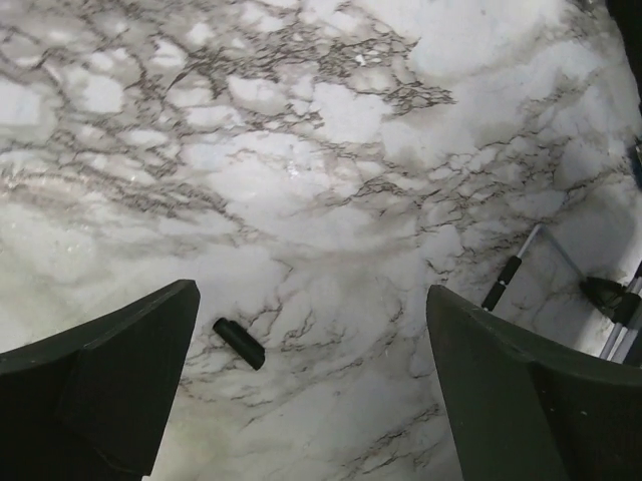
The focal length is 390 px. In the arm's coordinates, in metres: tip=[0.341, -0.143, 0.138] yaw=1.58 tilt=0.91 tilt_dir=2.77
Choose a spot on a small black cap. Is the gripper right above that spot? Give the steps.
Small black cap: pixel (239, 342)
Going straight down, the gripper lands at: (234, 265)
Error right in the image ≈ 0.001 m
Error up in the image ≈ -0.049 m
Image right, in the arm's axes = (cos(yaw), sin(yaw)) = (cos(1.58), sin(1.58)) = (-0.009, 1.000)
Image up, in the arm's axes = (-sin(yaw), cos(yaw)) = (-1.000, -0.009)
Move = error right · image right + error up · image up = 0.001 · (-0.009, 1.000) + (-0.049) · (-1.000, -0.009) = (0.049, 0.001) m
Target = tip + move = (0.341, -0.143) + (0.049, 0.001) = (0.390, -0.142) m
Length of the move = √(0.049² + 0.001²) = 0.049 m
Lined up (within 0.02 m)? 0.049 ≥ 0.02, so no
